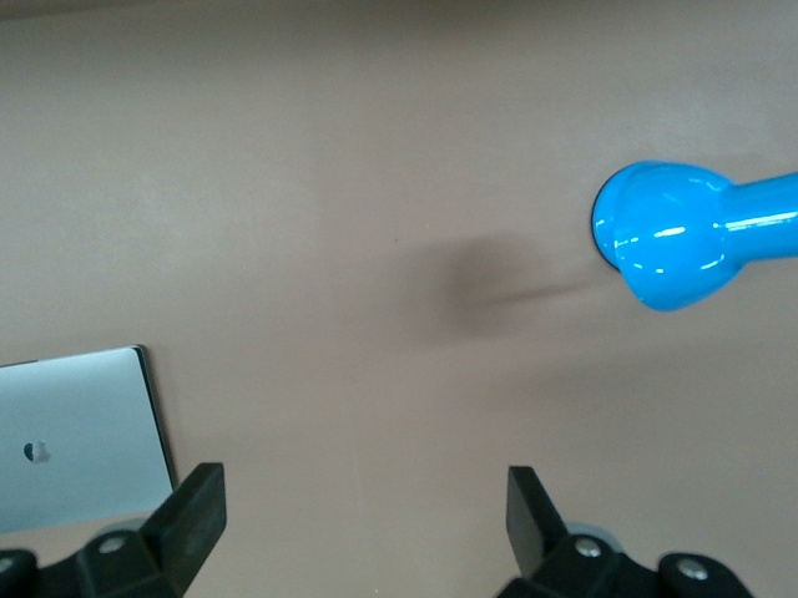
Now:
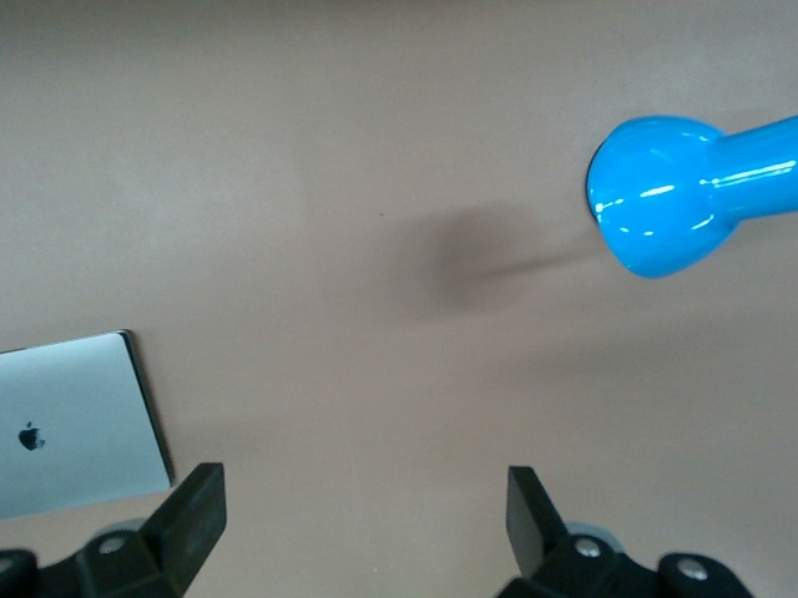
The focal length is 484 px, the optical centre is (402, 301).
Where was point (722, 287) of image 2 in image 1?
[717, 319]
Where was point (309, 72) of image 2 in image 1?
[332, 103]
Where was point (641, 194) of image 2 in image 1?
[655, 234]
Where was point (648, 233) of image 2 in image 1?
[660, 270]
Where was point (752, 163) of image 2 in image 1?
[759, 211]
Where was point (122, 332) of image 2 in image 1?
[136, 347]
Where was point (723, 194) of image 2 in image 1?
[734, 238]
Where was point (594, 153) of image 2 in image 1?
[599, 190]
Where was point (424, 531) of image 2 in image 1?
[426, 552]
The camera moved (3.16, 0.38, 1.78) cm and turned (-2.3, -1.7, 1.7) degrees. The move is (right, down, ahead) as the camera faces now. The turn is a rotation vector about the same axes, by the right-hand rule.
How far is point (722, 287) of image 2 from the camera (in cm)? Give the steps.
Same point in image 1: (717, 319)
Lens distortion: small
Corrected for the turn = (717, 319) rotated by (2.3, 1.7, -1.7) degrees = (738, 290)
Disparity in x = 738 − 722 = 16 px
Pixels from centre = 738 − 402 = 336 px
Depth = (focal length × move right − pixels from centre × move ahead) ÷ disparity = (484 × 3.16 − 336 × 1.78) ÷ 16 = (1529.44 − 598.08) ÷ 16 = 931.36 ÷ 16 = 58.2 cm
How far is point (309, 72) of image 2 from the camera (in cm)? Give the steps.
Same point in image 1: (332, 103)
Lens distortion: small
Corrected for the turn = (332, 103) rotated by (2.3, 1.7, -1.7) degrees = (339, 83)
Disparity in x = 339 − 309 = 30 px
Pixels from centre = 339 − 402 = -63 px
Depth = (focal length × move right − pixels from centre × move ahead) ÷ disparity = (484 × 3.16 − (-63) × 1.78) ÷ 30 = (1529.44 − (-112.14)) ÷ 30 = 1641.58 ÷ 30 = 54.7 cm
